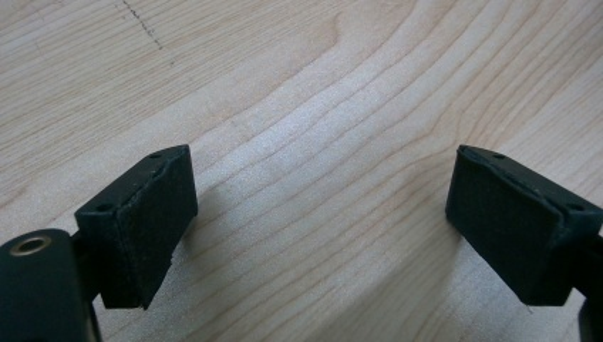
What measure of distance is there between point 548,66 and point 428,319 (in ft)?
0.370

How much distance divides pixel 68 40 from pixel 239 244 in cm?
11.3

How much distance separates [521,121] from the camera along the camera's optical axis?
0.113 meters

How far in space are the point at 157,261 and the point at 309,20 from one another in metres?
0.112

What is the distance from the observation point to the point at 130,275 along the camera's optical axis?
0.063 m

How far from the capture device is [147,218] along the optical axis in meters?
0.067

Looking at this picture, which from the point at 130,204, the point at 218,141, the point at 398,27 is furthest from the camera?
the point at 398,27

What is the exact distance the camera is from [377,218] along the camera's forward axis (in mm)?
98

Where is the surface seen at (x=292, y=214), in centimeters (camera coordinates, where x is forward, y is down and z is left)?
(9.9, 1.4, 0.2)

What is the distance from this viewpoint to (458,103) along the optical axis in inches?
4.58

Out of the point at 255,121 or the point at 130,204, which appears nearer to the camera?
the point at 130,204

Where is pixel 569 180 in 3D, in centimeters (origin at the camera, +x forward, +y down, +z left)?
(10.4, 0.3, -9.2)

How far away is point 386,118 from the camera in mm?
113

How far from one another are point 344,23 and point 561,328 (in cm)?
12.9

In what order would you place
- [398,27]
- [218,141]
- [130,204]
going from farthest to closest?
[398,27] → [218,141] → [130,204]

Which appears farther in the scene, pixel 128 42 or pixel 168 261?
pixel 128 42

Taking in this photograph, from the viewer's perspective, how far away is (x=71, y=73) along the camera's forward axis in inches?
4.70

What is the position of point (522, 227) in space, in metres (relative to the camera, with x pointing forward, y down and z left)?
(0.068, 0.013, -0.049)

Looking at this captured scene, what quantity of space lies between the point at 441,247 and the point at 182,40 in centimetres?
12.5

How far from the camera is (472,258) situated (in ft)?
0.307

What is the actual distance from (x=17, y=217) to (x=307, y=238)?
9.2 cm

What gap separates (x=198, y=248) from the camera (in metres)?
0.094

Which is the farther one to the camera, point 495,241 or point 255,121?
point 255,121
